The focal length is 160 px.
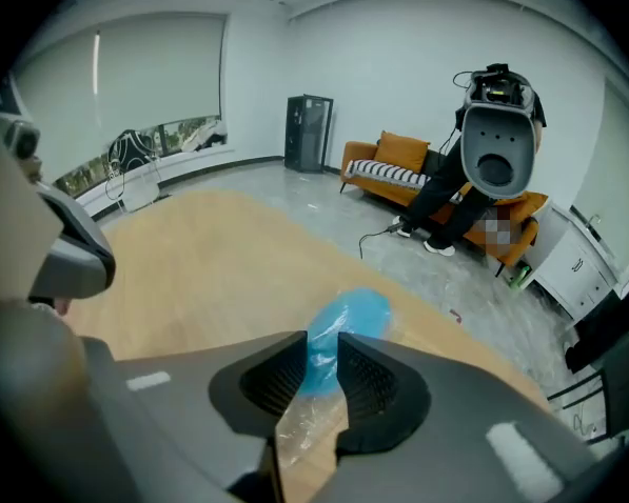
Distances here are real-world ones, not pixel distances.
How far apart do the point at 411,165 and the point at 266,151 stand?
236.5cm

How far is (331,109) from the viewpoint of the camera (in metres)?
1.634

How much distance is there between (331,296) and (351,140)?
2.248 m

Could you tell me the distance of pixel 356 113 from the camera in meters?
1.552

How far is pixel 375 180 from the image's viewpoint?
1226 millimetres

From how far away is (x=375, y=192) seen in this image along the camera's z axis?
1.301 meters

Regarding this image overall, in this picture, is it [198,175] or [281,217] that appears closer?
[281,217]

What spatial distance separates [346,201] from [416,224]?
0.693 meters

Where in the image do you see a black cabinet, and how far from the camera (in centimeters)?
(308, 131), 181.3 centimeters

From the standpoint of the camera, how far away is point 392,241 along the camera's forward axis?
3.374 feet

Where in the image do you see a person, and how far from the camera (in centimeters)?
(443, 190), 75.7 centimeters

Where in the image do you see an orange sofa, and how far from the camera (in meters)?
(389,162), 1.398 meters

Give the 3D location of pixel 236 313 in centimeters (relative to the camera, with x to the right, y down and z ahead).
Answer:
(-7.7, 6.0, 14.3)

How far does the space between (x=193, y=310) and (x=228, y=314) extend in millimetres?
40

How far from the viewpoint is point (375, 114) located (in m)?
1.419

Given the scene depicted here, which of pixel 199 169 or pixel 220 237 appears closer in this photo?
pixel 220 237

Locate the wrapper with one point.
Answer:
[346, 315]

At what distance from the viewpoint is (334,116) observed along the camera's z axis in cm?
175.2

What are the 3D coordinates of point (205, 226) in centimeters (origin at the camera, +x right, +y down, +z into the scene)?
(-18.9, -4.4, 24.9)

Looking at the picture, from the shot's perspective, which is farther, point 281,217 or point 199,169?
point 199,169

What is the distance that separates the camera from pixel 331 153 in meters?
2.085
